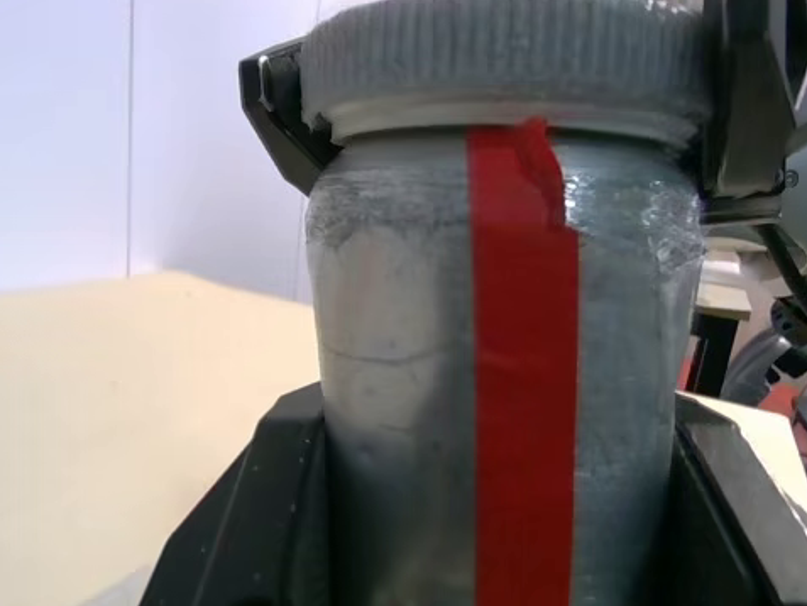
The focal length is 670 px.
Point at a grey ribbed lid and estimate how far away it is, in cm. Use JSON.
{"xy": [581, 58], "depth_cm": 6.0}
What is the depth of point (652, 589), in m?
0.072
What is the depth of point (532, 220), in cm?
6.0
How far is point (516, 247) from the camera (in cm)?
6.1
